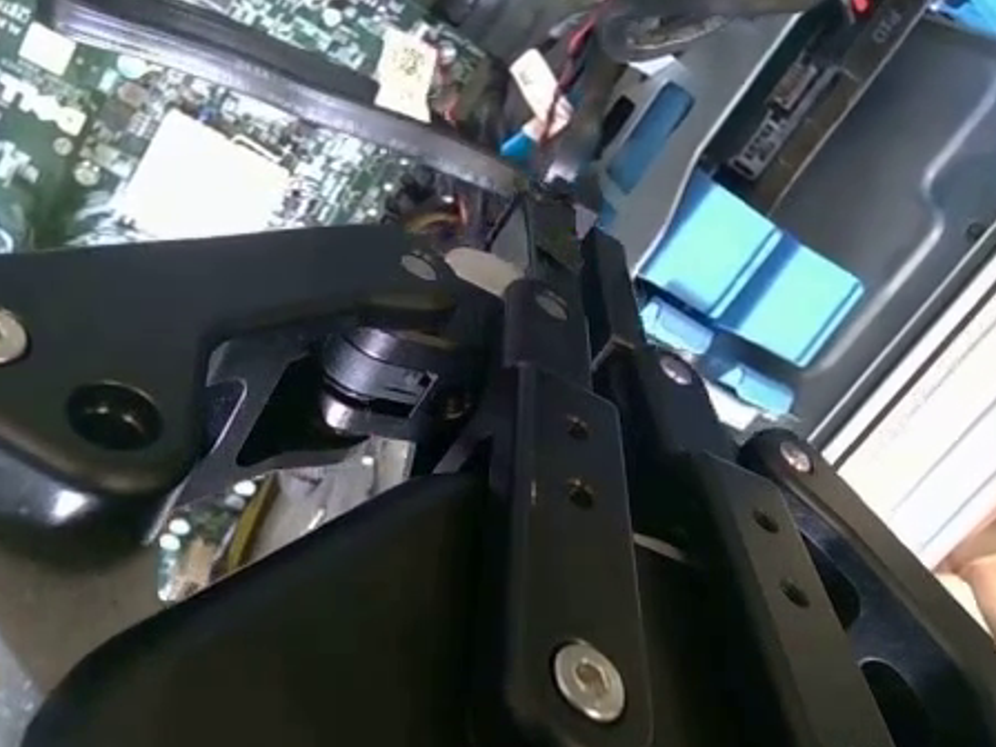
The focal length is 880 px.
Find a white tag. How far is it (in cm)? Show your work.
Position in the image: (410, 58)
Endpoints: (376, 71), (431, 78)
Apparent span = √((431 − 376)² + (78 − 71)²) = 55 px
True span ≈ 1.9 cm
Depth = focal length × true span ÷ apparent span = 880 × 1.9 ÷ 55 = 30.4 cm
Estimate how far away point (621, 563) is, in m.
0.08
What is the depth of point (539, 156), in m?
0.22
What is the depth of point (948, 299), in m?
0.21
